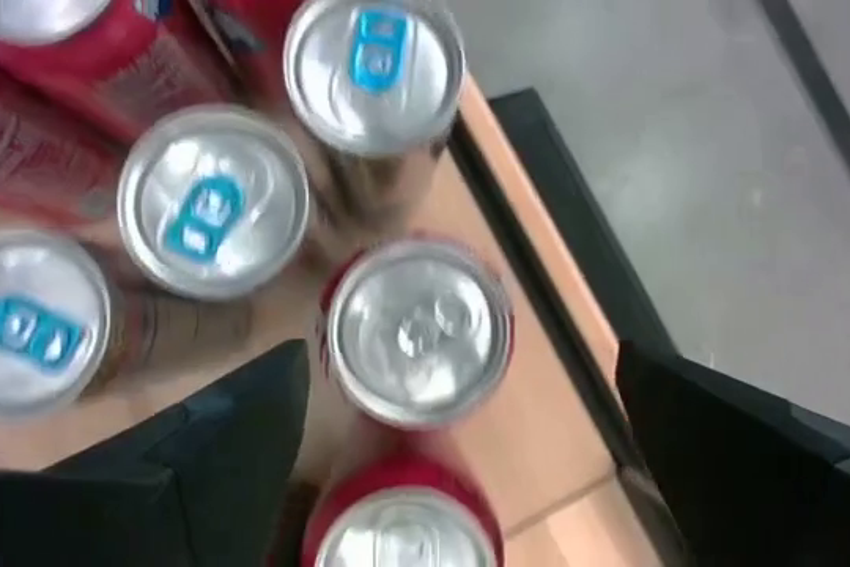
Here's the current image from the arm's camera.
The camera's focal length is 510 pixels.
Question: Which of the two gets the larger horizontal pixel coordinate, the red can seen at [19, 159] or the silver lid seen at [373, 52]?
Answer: the silver lid

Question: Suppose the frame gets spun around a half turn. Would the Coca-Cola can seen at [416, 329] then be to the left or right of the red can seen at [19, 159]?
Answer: left

